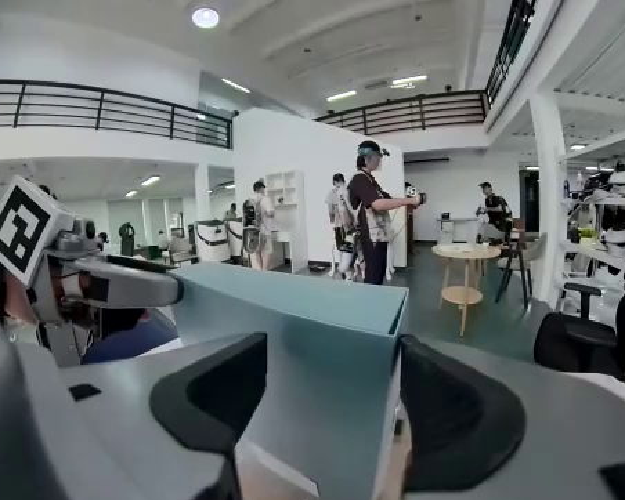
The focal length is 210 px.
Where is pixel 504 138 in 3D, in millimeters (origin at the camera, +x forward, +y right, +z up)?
(2696, 3616, 2084)

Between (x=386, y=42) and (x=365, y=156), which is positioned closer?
(x=365, y=156)

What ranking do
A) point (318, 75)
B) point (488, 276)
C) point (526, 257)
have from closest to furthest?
point (526, 257) → point (488, 276) → point (318, 75)

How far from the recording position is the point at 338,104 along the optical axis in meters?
7.22

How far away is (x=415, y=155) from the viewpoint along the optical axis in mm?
4540

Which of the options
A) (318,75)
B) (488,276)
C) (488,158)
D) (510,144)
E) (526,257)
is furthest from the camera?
(318,75)

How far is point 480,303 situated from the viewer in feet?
6.16

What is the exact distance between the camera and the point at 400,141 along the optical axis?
4050 mm

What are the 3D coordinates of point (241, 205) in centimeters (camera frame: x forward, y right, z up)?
(481.9, -170.6, 105.0)

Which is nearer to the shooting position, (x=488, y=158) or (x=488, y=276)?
(x=488, y=276)

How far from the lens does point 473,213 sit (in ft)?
14.05

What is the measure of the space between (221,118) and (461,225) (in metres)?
6.65

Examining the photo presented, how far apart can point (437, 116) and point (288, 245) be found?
4.35m

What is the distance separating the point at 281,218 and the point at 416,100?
4.13 m

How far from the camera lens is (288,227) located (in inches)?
160.10

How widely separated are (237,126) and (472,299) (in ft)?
18.27

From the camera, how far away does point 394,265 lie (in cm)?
340.1

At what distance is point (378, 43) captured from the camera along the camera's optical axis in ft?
13.70

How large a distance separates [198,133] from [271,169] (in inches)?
79.83

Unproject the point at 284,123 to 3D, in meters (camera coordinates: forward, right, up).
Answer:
(3.778, -0.613, 2.530)

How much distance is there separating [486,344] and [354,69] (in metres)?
7.97

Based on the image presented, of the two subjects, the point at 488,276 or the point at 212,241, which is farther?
the point at 212,241

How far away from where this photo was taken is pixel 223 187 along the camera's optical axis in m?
7.01
